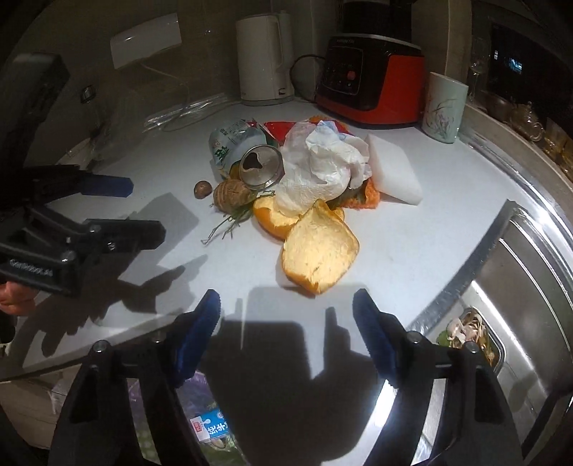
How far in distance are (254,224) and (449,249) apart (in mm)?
203

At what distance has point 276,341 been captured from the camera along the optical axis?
5.64 inches

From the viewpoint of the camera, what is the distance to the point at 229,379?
0.126 meters

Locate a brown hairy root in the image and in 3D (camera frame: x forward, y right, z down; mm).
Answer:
(233, 195), at (211, -52, -39)

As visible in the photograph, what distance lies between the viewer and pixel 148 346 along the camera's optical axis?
64 millimetres

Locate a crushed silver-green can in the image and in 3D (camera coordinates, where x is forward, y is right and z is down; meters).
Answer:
(247,154), at (0.211, -0.039, -0.082)

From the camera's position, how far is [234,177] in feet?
0.740

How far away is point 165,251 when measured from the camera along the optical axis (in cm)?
20.3

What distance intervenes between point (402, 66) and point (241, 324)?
465 mm

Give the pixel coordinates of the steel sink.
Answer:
[519,287]

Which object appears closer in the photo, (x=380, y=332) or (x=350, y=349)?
(x=380, y=332)

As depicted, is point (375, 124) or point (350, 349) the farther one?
point (375, 124)

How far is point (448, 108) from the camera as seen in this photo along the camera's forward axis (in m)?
0.280

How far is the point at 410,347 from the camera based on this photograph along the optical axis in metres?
0.065

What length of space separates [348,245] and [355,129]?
0.296 metres

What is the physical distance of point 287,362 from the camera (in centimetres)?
13.3

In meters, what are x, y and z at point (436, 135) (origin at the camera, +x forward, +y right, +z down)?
(0.335, 0.303, -0.201)

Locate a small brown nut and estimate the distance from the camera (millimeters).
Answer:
(203,189), 249 millimeters

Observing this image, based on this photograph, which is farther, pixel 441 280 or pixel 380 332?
pixel 441 280

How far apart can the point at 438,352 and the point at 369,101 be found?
394 millimetres

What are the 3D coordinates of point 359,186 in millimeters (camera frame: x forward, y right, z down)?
(200, 70, -47)

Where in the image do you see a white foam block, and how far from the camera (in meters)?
[394, 172], 0.212 meters
